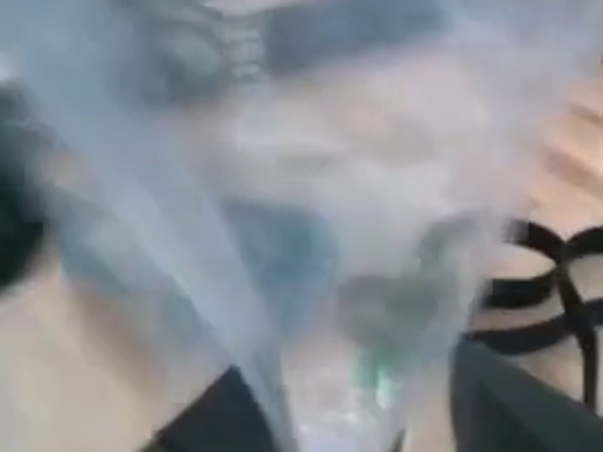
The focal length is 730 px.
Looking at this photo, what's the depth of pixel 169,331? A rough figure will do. I'd estimate 31 centimeters.
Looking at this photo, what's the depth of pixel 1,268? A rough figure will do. I'd estimate 8 centimeters.
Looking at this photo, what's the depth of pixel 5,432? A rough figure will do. I'd estimate 27 centimeters.
